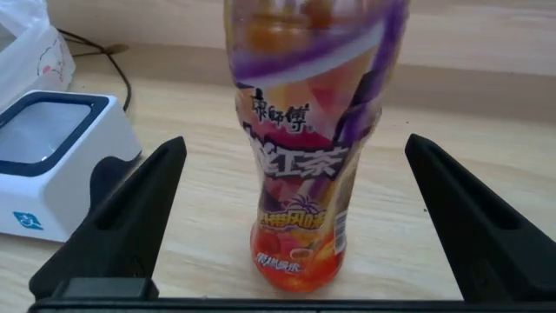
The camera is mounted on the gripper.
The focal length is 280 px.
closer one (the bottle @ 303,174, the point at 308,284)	The bottle @ 303,174.
